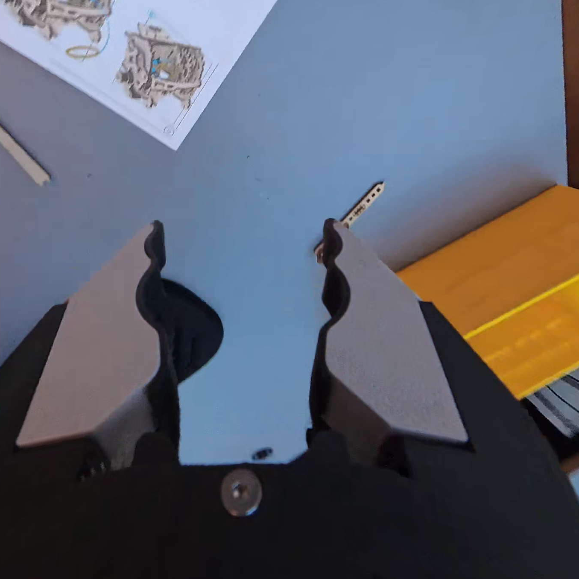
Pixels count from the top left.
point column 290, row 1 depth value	187 mm
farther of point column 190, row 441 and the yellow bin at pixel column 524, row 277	point column 190, row 441
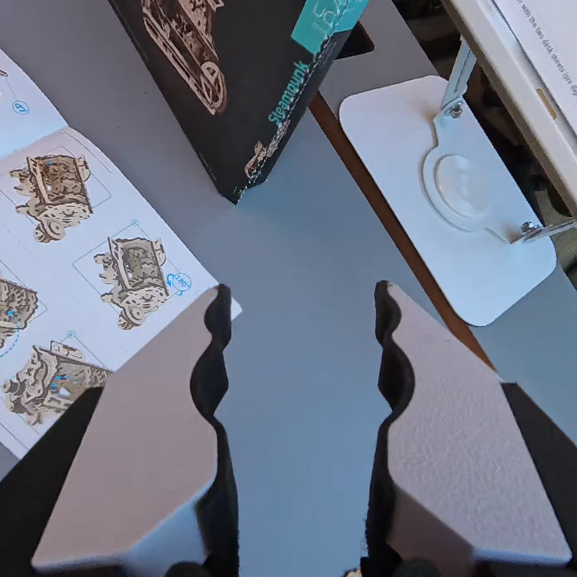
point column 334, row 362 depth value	304 mm
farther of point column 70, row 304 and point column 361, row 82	point column 361, row 82
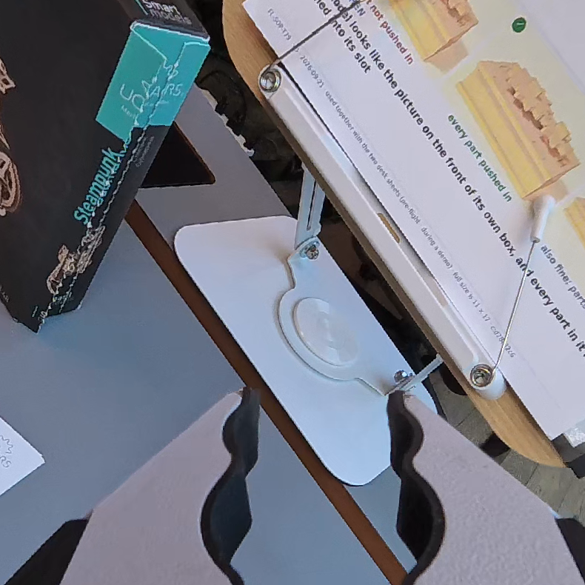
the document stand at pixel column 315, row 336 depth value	461 mm
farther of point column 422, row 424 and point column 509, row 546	point column 422, row 424
